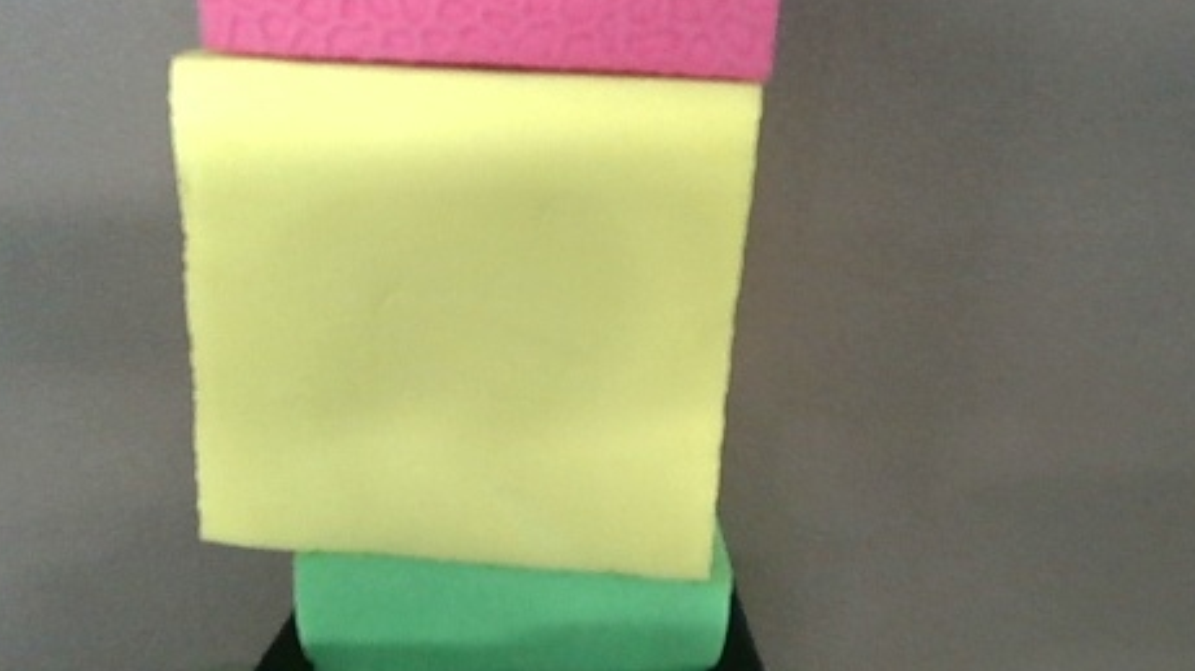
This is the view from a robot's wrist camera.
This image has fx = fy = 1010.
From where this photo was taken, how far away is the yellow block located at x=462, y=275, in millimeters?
Roughly 101 millimeters from the viewpoint.
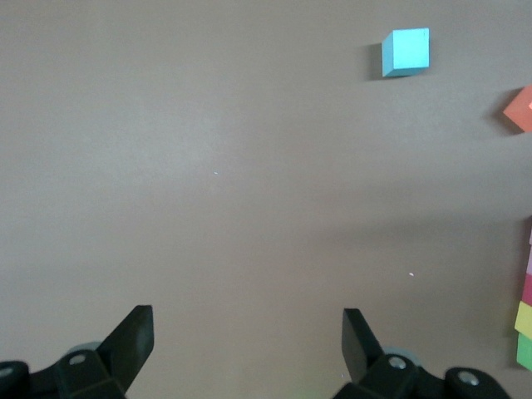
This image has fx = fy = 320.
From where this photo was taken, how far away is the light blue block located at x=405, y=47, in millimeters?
Roughly 534 millimeters from the viewpoint.
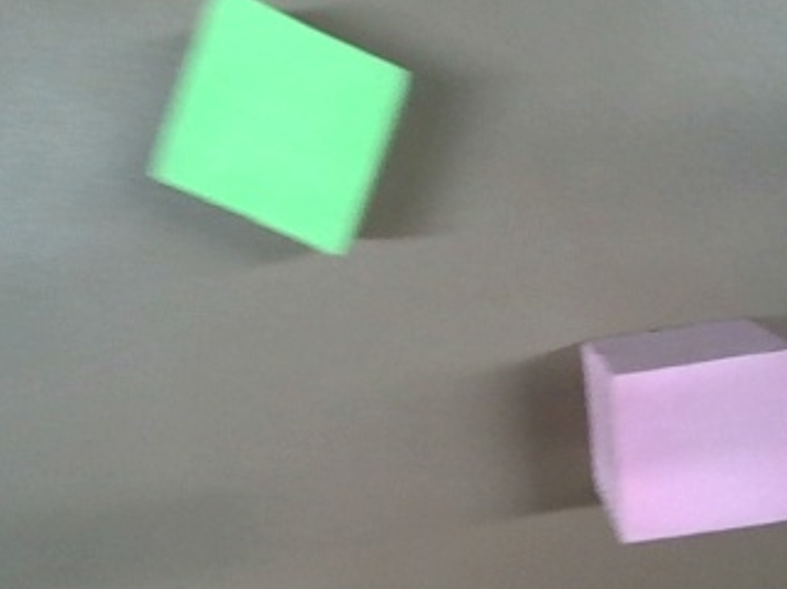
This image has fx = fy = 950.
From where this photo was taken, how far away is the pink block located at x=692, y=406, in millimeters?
Roughly 310 millimeters from the viewpoint.
